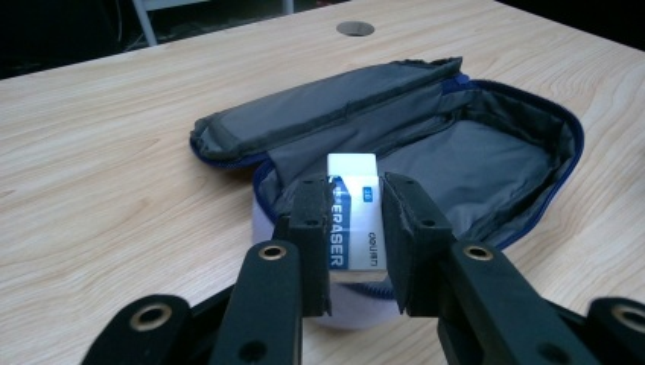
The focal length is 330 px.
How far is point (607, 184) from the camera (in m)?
0.241
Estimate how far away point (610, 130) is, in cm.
28.7
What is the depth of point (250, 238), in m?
0.205
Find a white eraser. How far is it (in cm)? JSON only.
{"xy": [352, 218], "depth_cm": 11.2}
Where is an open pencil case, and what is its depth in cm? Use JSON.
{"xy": [470, 163], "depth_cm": 23.9}
